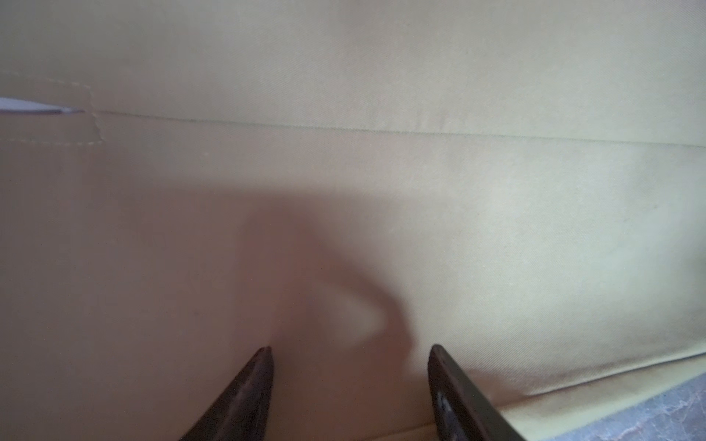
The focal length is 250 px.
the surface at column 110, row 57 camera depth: 93 mm
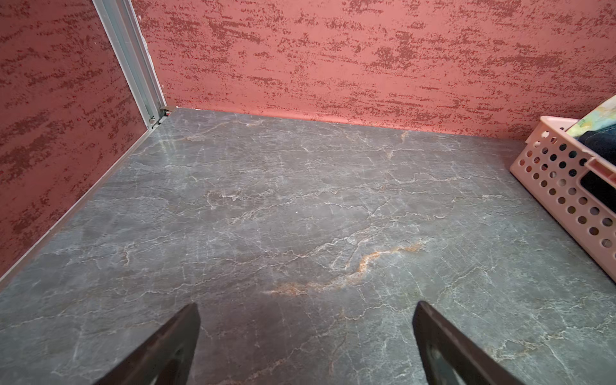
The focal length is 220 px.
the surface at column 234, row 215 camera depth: 245 mm
